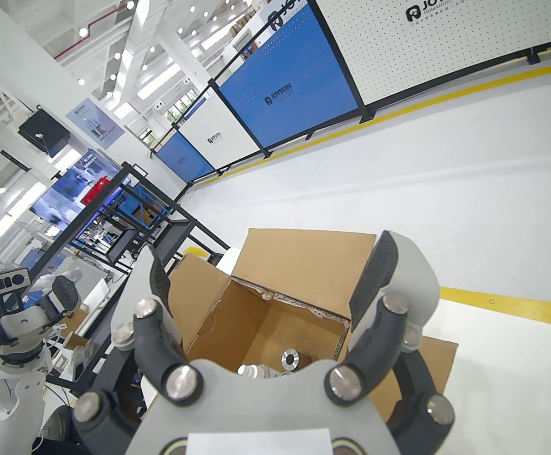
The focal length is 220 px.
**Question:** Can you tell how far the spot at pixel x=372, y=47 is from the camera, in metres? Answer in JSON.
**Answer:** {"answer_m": 1.62}

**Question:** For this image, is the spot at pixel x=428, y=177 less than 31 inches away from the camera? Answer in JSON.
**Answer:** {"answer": false}

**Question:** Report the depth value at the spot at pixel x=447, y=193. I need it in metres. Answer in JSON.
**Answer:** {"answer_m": 1.07}

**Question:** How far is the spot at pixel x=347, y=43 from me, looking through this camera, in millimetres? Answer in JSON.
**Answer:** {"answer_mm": 1689}

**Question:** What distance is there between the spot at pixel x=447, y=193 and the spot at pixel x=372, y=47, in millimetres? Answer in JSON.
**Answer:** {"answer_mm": 1373}

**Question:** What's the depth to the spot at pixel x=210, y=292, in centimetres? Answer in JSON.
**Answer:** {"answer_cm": 48}

